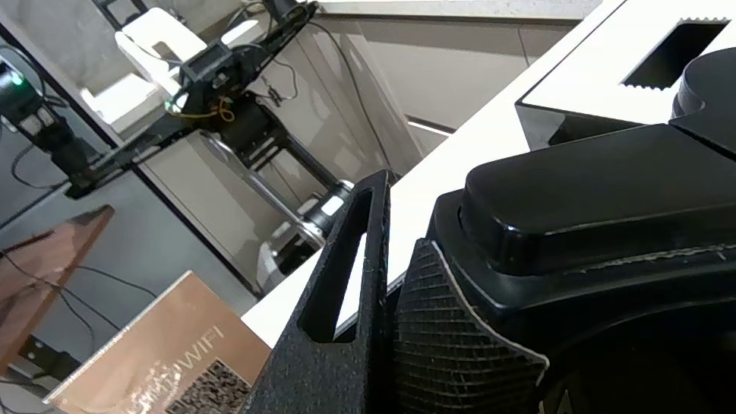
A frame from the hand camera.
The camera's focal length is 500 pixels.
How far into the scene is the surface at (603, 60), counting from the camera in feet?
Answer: 1.0ft.
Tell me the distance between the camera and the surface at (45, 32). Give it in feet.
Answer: 5.6ft.
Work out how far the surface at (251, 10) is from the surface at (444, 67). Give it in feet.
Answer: 2.2ft.
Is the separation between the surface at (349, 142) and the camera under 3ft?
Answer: No.
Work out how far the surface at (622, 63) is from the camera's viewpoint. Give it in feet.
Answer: 0.9ft.
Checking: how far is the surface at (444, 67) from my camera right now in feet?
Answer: 3.9ft.
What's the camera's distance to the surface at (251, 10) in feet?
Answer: 5.0ft.
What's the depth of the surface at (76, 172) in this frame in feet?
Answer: 4.0ft.
